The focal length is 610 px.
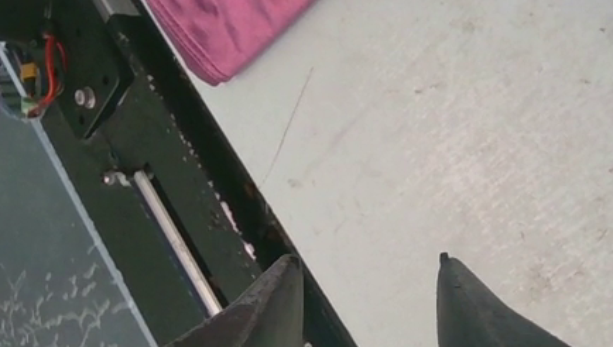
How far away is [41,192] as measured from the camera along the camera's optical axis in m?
0.486

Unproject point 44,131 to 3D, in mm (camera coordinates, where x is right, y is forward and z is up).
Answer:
(-189, 468, 30)

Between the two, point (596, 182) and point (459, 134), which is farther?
point (459, 134)

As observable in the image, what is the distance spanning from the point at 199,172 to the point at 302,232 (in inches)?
3.14

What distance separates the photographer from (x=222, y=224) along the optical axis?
0.366m

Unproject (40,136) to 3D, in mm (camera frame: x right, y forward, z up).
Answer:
(-195, 475, 27)

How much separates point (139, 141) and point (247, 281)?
119 millimetres

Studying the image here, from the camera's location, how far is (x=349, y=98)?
29.7 cm

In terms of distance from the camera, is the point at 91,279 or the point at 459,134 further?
the point at 91,279

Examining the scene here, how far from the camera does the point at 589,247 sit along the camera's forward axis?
0.231m

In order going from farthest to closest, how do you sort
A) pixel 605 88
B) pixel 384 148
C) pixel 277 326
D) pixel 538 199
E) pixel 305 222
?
pixel 305 222, pixel 384 148, pixel 538 199, pixel 605 88, pixel 277 326

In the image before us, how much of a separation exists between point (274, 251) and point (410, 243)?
9.2 centimetres

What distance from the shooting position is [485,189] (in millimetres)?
257

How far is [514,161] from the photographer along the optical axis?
0.810 ft

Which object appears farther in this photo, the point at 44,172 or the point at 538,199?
the point at 44,172

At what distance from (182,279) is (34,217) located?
0.173 metres

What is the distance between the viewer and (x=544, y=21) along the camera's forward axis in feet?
0.762

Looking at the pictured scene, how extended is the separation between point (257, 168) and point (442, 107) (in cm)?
11.7

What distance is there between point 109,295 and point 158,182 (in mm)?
105

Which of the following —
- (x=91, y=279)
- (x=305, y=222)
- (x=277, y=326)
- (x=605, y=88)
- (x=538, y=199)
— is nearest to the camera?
(x=277, y=326)

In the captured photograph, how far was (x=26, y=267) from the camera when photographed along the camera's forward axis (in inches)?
20.41

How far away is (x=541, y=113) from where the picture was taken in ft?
0.778

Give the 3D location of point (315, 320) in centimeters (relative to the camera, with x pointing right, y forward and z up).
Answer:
(0.6, 33.2, -8.1)
